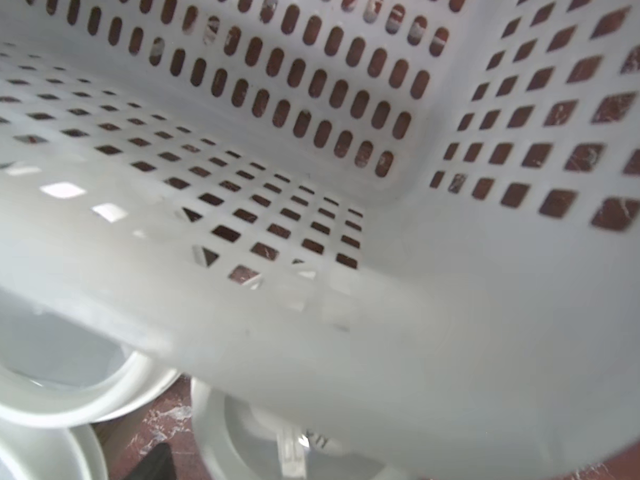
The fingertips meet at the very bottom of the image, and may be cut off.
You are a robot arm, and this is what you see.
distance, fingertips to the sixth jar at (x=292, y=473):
0.5 in
